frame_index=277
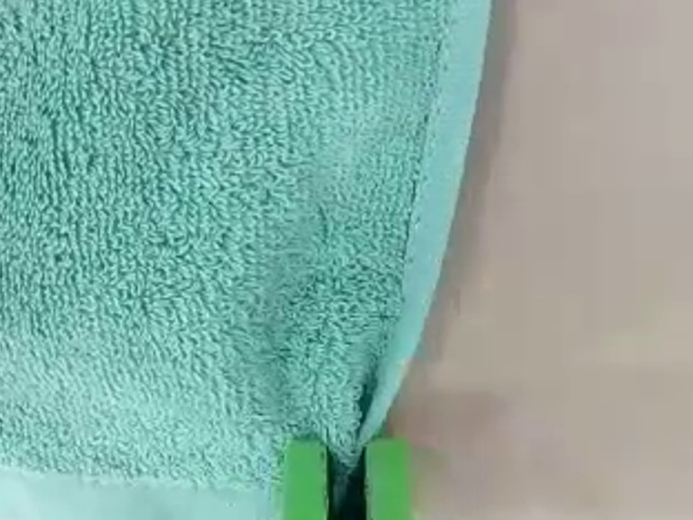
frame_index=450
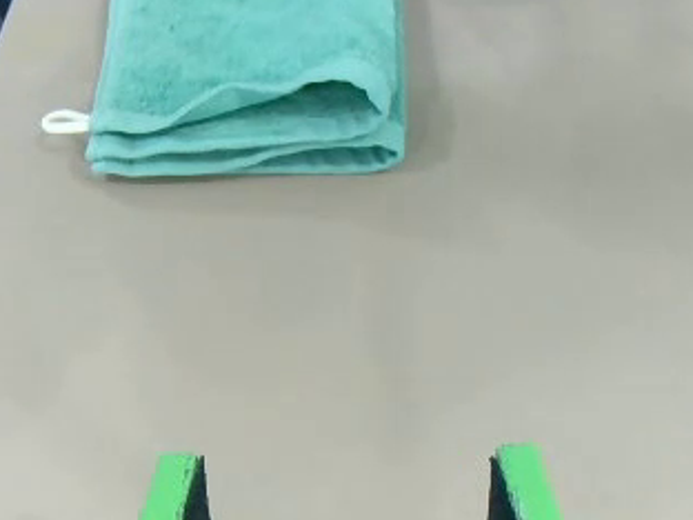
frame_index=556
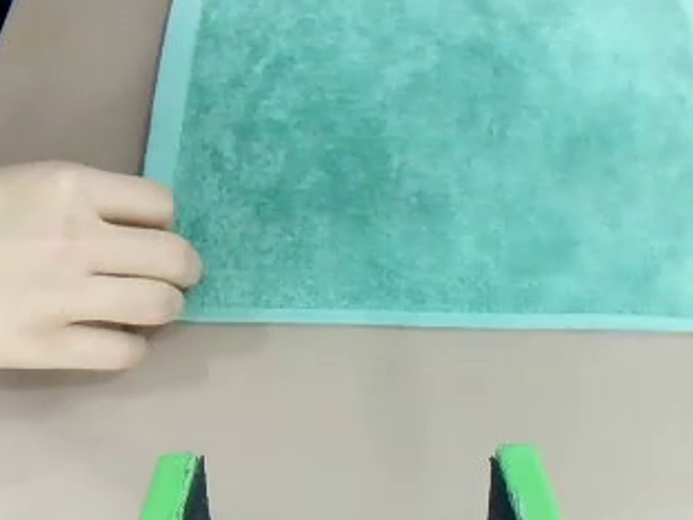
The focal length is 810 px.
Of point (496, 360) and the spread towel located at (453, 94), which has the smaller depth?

point (496, 360)

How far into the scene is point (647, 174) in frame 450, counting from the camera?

43.1cm

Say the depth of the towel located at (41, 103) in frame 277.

13.8cm

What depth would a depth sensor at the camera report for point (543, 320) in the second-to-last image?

39.5cm

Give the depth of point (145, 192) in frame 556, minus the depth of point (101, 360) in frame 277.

19.7cm

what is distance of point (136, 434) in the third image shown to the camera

36.9cm

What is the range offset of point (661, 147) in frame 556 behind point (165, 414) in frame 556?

6.4cm

